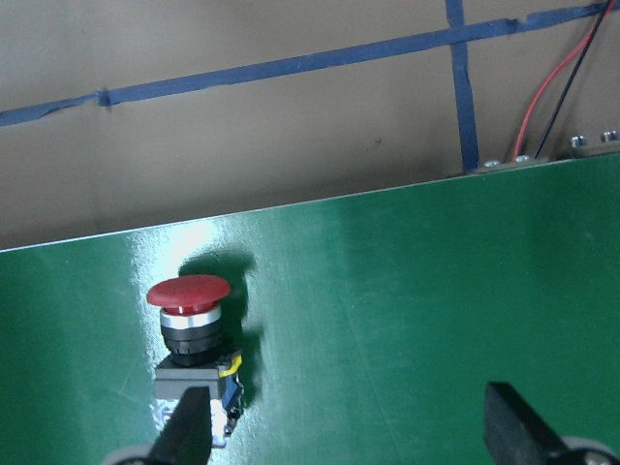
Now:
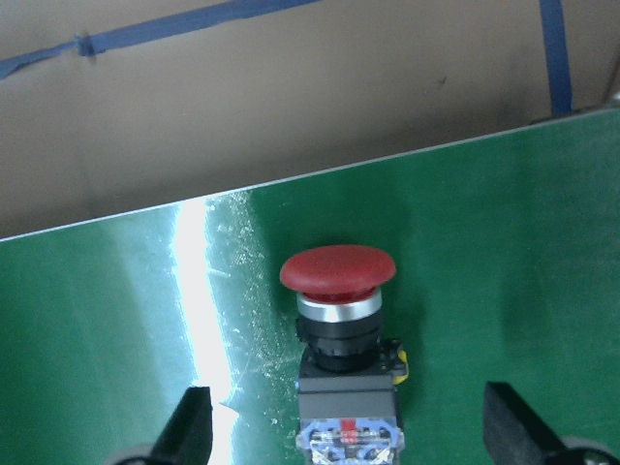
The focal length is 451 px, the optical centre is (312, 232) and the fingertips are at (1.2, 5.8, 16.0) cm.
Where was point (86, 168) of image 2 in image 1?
[96, 193]
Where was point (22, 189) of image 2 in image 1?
[44, 207]
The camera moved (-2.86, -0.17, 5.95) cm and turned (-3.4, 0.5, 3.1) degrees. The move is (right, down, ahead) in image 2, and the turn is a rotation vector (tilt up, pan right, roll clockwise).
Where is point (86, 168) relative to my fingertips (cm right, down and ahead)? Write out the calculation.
Same point in image 1: (96, 193)
Lens distortion: small
Corrected for the turn = (96, 193) rotated by (3.4, -0.5, -3.1) degrees = (87, 178)
Disparity in y = 178 - 168 = 10 px
Pixels from centre = 178 - 232 = -54 px
Depth = (focal length * move down - pixels from centre * move ahead) / disparity = (451 * (-0.17) - (-54) * 5.95) / 10 = (-76.67 - (-321.3)) / 10 = 244.63 / 10 = 24.5 cm
Right of the camera = (x - centre x) * depth / focal length = (86 - 312) * 24.5 / 451 = -12.3 cm
Down from the camera = (y - centre y) * depth / focal length = (168 - 232) * 24.5 / 451 = -3.5 cm
From the fingertips = (right, down, depth) - fingertips = (-12.3, -3.5, 24.5) - (1.2, 5.8, 16.0) = (-13.5, -9.3, 8.5) cm
Between the fingers? no
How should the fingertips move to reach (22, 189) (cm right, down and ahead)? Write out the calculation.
Same point in image 1: (44, 207)
Lens distortion: small
Corrected for the turn = (44, 207) rotated by (3.4, -0.5, -3.1) degrees = (36, 195)
Disparity in x = 36 - 22 = 14 px
Pixels from centre = 36 - 312 = -276 px
Depth = (focal length * move right - pixels from centre * move ahead) / disparity = (451 * (-2.86) - (-276) * 5.95) / 14 = (-1289.86 - (-1642.2)) / 14 = 352.34 / 14 = 25.2 cm
Right of the camera = (x - centre x) * depth / focal length = (22 - 312) * 25.2 / 451 = -16.2 cm
Down from the camera = (y - centre y) * depth / focal length = (189 - 232) * 25.2 / 451 = -2.4 cm
From the fingertips = (right, down, depth) - fingertips = (-16.2, -2.4, 25.2) - (1.2, 5.8, 16.0) = (-17.4, -8.2, 9.2) cm
Between the fingers? no
